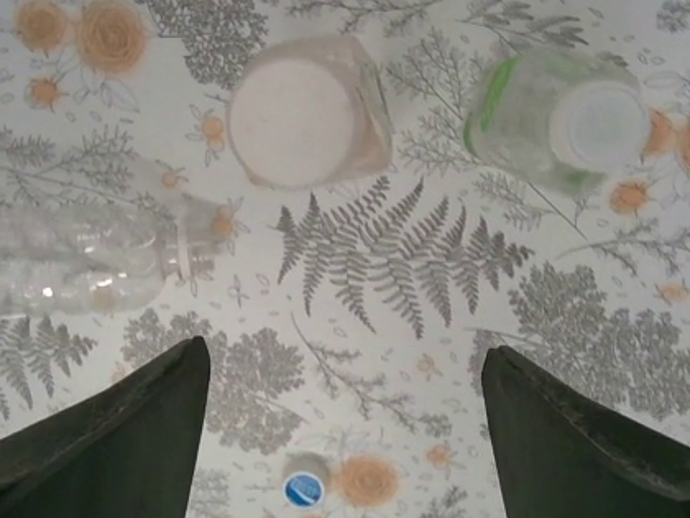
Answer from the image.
Suppose a light puff of air blows the green-tinted bottle at x=554, y=125 slightly toward the camera's right. Do the green-tinted bottle at x=554, y=125 and the blue cap at x=304, y=487 end up closer together or further apart?
Answer: further apart
If the photo is rotated 90 degrees clockwise, which ends up farther left: the blue cap at x=304, y=487 or the green-tinted bottle at x=554, y=125?
Answer: the blue cap
For an observer opposite the camera and looking at it, does the blue cap at x=304, y=487 appear to the left of the green-tinted bottle at x=554, y=125?
Answer: no
If the blue cap at x=304, y=487 and the green-tinted bottle at x=554, y=125 swapped places, would the blue cap at x=304, y=487 end up closer to the camera than it is now?
Answer: yes
